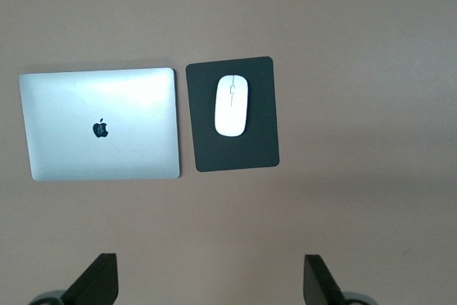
Q1. If the silver laptop at (99, 125) were knocked straight sideways toward the closer of the photo's left and right edges, which edge would it head for, right or left?
A1. left

Q2. True or false: from the camera, it is false that the silver laptop at (99, 125) is left of the white mouse at (232, 89)?
A2. false

